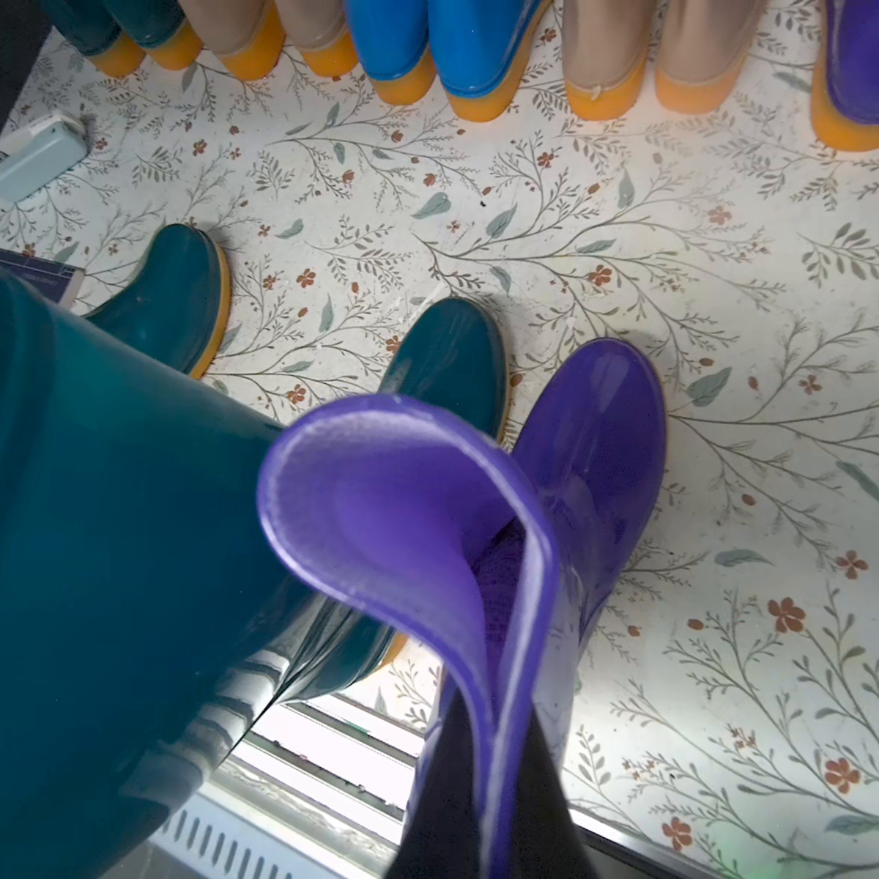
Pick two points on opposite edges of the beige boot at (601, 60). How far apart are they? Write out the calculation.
Actual size: about 6.0 cm
Edge pixels: (562, 60), (645, 60)
Apparent size = 645 - 562 = 83 px
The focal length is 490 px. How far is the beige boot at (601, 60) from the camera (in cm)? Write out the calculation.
Distance = focal length * actual size / apparent size = 490 * 6.0 / 83 = 35.4 cm
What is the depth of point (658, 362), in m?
0.335
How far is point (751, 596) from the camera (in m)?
0.293
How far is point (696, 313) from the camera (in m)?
0.337
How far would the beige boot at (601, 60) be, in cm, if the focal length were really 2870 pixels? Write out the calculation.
Distance = focal length * actual size / apparent size = 2870 * 6.0 / 83 = 207.5 cm
